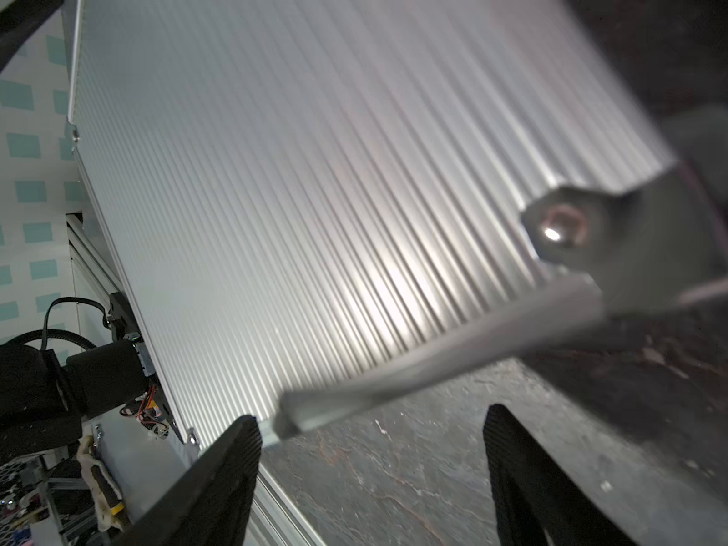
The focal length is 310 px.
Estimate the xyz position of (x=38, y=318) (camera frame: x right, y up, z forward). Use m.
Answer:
(-0.546, -0.072, 0.519)

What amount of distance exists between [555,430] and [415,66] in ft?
0.40

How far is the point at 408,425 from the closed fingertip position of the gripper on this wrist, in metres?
0.06

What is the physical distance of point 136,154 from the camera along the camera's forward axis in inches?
4.80

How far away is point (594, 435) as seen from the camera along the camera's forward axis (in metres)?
0.10

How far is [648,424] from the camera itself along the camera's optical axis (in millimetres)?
96

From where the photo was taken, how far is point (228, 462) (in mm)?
74

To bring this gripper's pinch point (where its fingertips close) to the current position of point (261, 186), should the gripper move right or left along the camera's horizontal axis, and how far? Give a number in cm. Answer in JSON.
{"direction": "left", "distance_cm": 2.9}

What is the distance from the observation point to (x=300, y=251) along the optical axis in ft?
0.26

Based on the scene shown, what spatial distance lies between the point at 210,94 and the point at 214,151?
0.58 inches

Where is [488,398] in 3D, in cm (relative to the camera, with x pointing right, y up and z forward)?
(5.1, -4.8, 12.5)

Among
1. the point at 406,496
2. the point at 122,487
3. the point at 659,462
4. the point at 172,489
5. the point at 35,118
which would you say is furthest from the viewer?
the point at 122,487

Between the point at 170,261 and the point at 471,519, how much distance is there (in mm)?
166

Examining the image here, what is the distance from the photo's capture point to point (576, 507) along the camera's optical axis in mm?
61

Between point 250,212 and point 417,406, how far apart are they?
112mm

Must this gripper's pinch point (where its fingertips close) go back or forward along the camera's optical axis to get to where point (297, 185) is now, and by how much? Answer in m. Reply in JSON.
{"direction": "back", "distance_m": 0.021}

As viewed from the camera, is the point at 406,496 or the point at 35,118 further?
the point at 35,118

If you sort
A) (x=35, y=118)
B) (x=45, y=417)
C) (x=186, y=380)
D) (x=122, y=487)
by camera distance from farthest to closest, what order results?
(x=122, y=487)
(x=35, y=118)
(x=45, y=417)
(x=186, y=380)

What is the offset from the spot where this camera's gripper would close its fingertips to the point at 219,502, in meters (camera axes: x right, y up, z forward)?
(-0.034, 0.000, -0.025)

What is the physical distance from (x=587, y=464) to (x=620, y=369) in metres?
0.04

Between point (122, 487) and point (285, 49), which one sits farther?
point (122, 487)

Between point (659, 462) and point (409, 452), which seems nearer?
point (659, 462)

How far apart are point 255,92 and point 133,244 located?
104mm

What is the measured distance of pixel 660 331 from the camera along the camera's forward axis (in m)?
0.09

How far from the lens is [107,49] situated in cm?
12.2

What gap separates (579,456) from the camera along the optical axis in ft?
0.36

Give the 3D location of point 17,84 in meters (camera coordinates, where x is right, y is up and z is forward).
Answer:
(-0.447, 0.227, 0.392)
